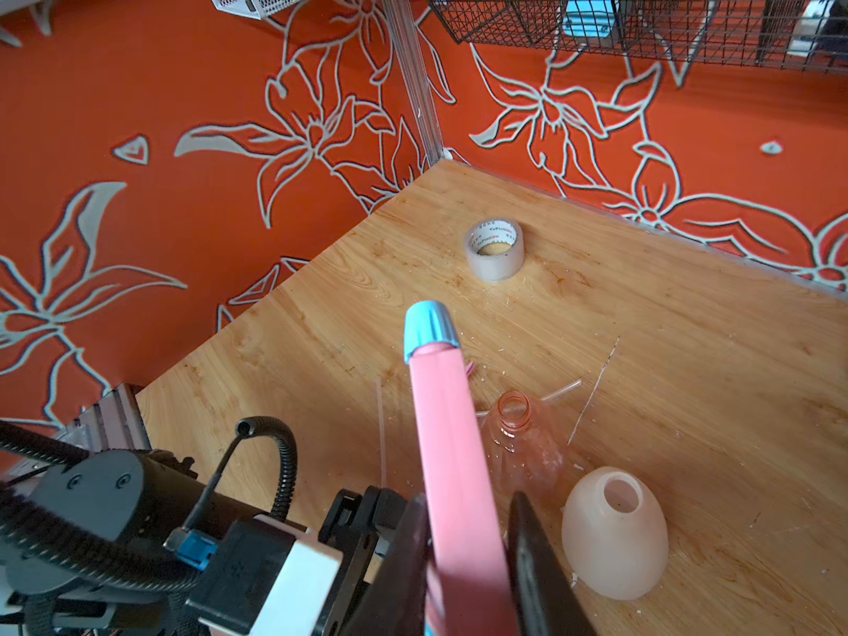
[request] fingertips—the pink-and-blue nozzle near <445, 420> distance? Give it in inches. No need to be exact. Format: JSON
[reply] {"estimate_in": 1}
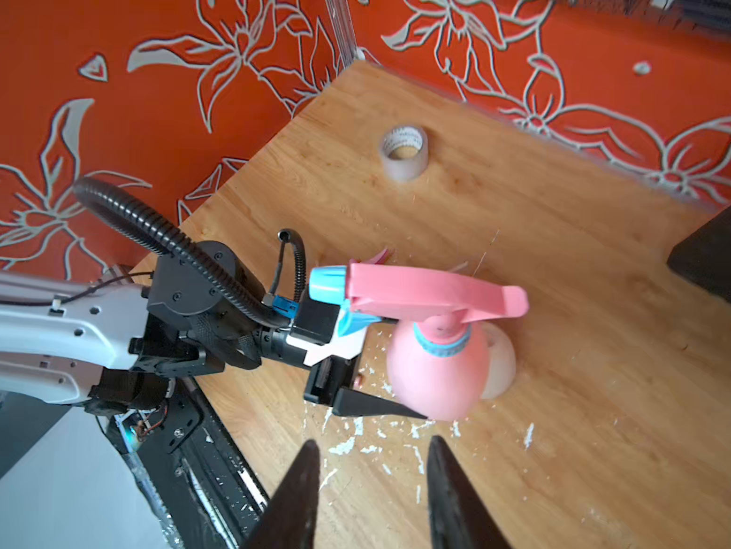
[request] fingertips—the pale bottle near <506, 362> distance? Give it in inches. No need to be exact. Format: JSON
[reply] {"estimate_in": 12}
